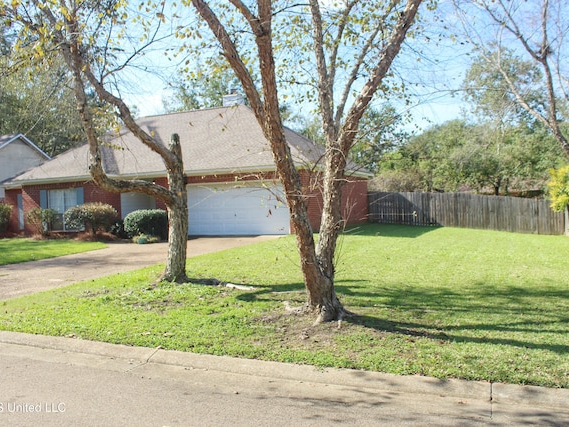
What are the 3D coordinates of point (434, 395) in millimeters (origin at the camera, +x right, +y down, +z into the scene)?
(1377, 1670, 4448)

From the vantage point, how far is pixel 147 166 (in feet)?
69.0

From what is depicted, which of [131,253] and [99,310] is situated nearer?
[99,310]

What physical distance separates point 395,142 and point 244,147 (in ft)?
43.7

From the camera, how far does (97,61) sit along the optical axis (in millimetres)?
8784

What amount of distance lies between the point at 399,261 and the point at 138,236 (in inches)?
434

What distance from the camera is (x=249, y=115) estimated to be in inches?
865

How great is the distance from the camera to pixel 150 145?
915 cm

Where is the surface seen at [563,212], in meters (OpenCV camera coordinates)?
(11.07, -0.04, 19.09)

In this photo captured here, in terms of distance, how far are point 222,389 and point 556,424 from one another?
293 cm

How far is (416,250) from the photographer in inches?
547

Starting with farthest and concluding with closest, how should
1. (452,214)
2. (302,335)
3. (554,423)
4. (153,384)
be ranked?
(452,214), (302,335), (153,384), (554,423)

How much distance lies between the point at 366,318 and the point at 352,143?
2.39 m

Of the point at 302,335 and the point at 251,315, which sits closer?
the point at 302,335

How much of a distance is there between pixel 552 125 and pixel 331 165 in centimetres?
1492

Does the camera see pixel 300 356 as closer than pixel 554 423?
No

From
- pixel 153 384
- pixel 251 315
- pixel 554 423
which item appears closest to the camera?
pixel 554 423

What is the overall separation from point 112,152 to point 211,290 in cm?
1638

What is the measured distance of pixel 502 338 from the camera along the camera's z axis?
18.7ft

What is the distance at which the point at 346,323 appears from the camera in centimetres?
636

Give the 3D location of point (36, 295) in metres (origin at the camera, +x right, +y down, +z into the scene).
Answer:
(-4.55, 1.51, 9.11)

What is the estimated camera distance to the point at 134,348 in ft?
19.4

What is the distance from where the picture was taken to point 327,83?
7149mm
